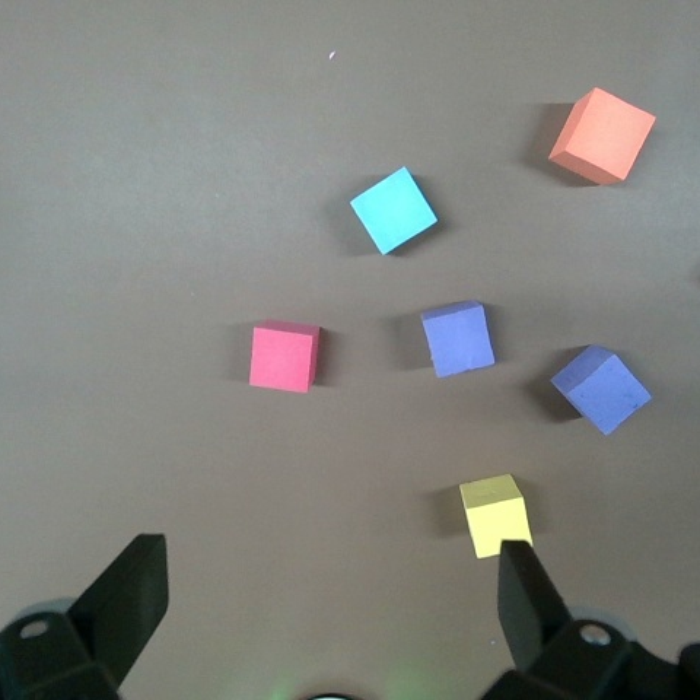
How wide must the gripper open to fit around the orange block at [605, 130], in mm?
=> 69
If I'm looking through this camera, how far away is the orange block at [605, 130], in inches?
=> 19.9
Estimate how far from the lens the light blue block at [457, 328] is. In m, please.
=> 0.548
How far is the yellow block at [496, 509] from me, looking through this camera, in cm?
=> 58.1
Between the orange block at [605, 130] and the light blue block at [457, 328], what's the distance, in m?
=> 0.223
